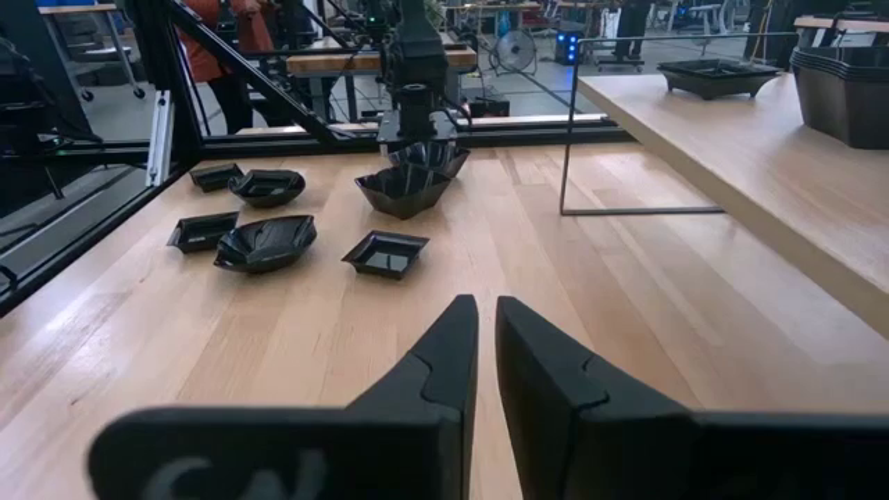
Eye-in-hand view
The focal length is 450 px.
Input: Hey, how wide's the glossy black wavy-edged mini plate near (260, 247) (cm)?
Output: 9.1 cm
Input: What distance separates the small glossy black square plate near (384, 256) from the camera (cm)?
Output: 42.9 cm
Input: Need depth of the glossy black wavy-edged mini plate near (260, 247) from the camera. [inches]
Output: 16.7 in
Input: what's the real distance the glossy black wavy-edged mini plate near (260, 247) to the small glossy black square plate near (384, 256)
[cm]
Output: 11.6 cm
